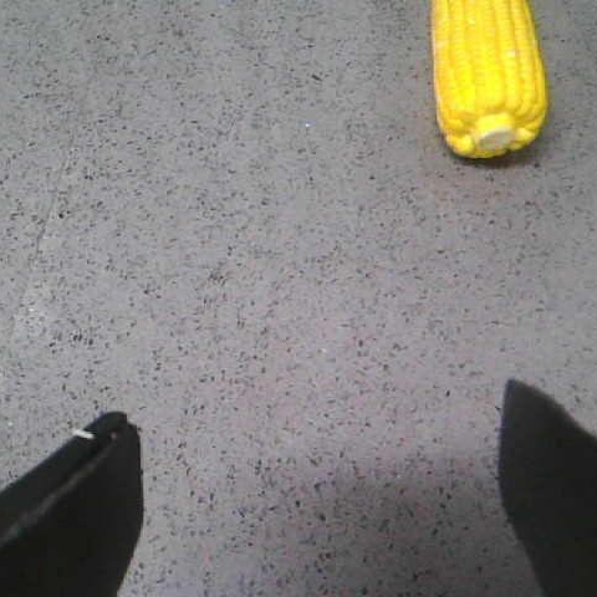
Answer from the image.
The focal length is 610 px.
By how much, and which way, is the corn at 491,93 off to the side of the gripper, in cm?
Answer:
7.6 cm right
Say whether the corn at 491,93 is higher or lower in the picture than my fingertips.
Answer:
higher
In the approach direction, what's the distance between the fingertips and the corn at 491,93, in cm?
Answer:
19.0 cm
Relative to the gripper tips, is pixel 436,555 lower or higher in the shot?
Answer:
lower
